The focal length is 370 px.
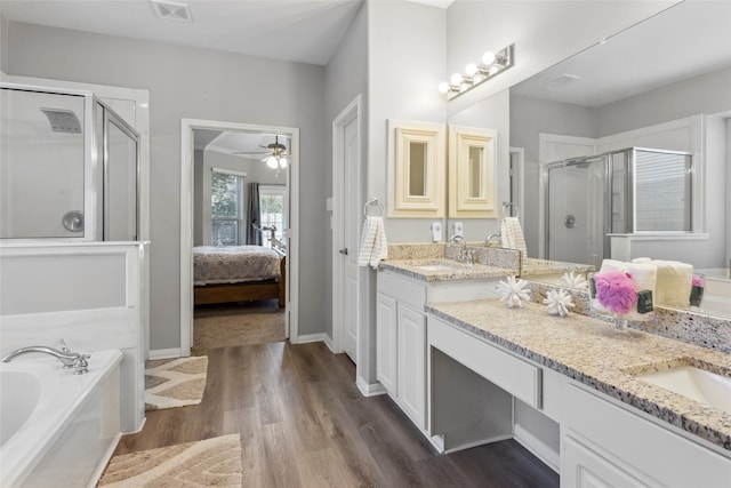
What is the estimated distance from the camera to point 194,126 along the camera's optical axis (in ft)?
11.0

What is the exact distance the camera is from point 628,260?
144 centimetres

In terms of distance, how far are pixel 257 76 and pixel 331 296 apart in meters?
2.22

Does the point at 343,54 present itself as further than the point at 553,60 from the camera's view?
Yes

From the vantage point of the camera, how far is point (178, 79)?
130 inches

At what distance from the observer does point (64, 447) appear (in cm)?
139

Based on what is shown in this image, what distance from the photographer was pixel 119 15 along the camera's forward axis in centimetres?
283

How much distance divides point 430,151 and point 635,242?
5.00 ft

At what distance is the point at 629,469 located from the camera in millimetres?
849

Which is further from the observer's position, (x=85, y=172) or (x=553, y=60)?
(x=85, y=172)

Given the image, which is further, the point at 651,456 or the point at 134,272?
the point at 134,272

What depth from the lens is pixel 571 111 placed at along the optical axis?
5.60 feet

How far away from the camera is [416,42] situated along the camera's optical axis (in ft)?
8.66

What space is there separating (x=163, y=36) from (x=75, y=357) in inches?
107

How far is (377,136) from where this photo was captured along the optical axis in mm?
2543

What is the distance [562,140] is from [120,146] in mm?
3017

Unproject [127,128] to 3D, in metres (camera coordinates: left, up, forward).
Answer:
(1.90, 0.92, 2.93)

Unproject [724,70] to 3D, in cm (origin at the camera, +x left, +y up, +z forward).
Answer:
(-112, 54, 115)

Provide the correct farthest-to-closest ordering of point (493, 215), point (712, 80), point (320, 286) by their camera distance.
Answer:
1. point (320, 286)
2. point (493, 215)
3. point (712, 80)

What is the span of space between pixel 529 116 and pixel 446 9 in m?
1.30

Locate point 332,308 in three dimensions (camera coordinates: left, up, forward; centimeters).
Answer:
(30, -60, 342)

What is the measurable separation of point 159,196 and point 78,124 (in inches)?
36.3

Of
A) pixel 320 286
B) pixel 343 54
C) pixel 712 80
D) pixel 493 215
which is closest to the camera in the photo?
pixel 712 80
